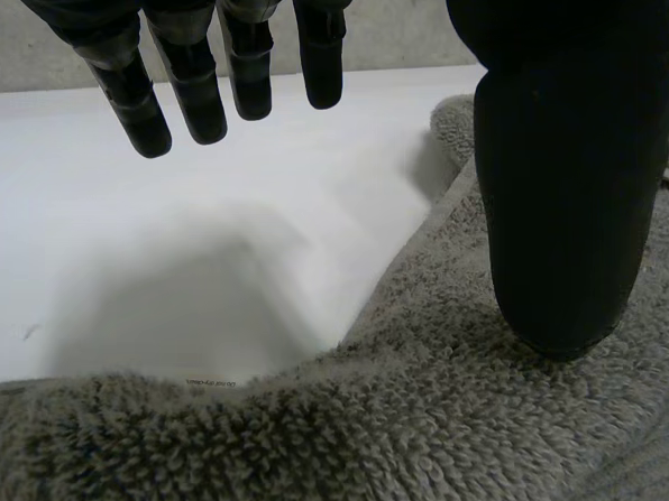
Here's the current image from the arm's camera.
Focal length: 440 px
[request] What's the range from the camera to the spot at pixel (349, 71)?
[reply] Roughly 744 mm
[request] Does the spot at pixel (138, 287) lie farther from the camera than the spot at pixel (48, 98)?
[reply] No
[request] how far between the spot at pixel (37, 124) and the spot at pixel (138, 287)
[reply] Roughly 310 mm
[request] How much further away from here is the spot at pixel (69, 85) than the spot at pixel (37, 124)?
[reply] Roughly 168 mm
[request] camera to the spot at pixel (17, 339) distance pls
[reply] Roughly 158 mm
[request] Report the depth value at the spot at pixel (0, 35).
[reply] Roughly 512 mm
